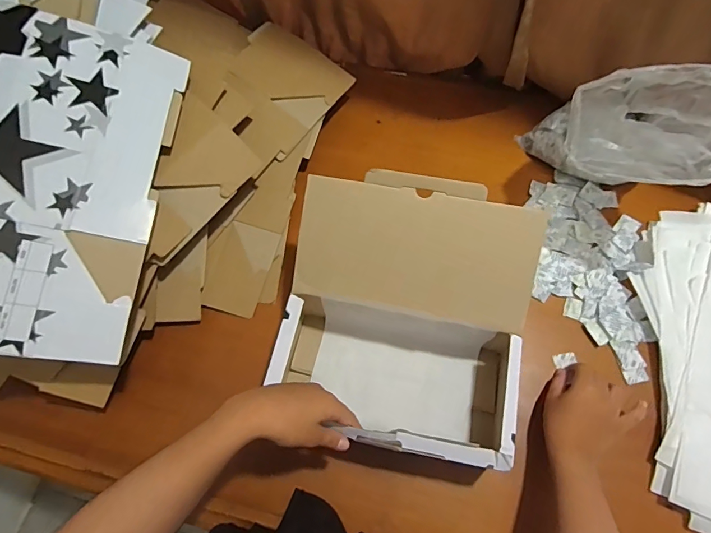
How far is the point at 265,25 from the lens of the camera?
0.739 m

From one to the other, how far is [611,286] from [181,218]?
1.961 ft

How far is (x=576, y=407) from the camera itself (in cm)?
48.1

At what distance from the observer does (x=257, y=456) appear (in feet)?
1.726

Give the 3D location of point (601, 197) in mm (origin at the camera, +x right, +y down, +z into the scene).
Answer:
(380, -106, 649)

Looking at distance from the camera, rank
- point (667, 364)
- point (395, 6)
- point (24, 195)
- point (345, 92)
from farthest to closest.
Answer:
point (345, 92), point (395, 6), point (667, 364), point (24, 195)

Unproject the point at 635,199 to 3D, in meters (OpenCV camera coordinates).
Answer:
(0.437, -0.104, 0.658)

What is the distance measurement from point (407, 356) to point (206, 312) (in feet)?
0.964

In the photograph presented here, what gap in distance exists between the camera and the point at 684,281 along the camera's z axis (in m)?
0.565

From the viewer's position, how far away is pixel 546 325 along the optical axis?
1.939 feet

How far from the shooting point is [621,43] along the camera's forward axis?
23.16 inches

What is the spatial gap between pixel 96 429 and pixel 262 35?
0.662 meters

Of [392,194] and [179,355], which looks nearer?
[392,194]

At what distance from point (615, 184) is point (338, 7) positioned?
1.730 feet

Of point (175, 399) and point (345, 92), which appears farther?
point (345, 92)

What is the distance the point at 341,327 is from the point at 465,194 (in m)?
0.253

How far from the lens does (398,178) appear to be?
48.2 cm

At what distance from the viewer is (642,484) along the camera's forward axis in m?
0.506

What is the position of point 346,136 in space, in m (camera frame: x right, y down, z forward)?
(-0.015, -0.220, 0.712)

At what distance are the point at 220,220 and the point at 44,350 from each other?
27.1 cm

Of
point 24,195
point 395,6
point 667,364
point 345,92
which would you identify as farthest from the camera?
point 345,92

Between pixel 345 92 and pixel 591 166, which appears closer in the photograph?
pixel 591 166

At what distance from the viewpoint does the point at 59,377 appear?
0.522 meters
